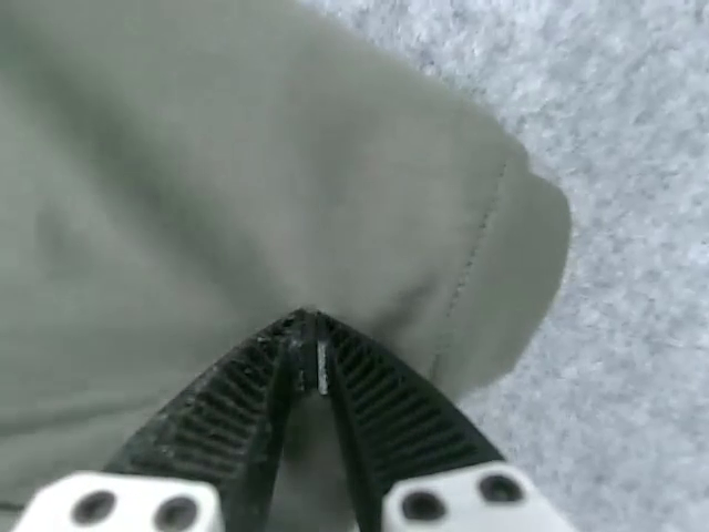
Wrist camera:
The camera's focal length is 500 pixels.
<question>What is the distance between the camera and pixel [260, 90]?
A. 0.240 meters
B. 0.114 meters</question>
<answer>B</answer>
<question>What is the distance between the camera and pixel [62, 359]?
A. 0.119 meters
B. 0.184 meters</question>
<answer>A</answer>
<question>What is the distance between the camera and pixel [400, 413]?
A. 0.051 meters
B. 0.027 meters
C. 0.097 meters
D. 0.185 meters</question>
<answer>C</answer>
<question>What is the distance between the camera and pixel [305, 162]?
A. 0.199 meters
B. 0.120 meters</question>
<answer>B</answer>
